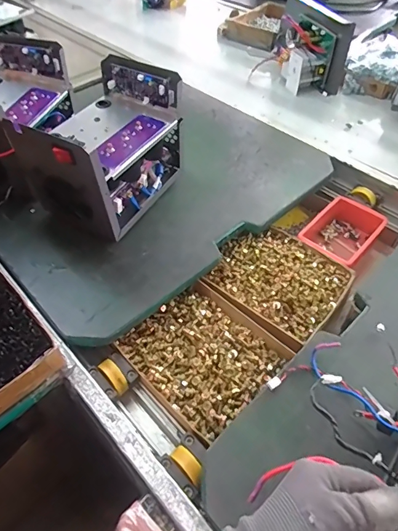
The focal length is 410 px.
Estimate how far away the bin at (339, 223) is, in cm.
72.7
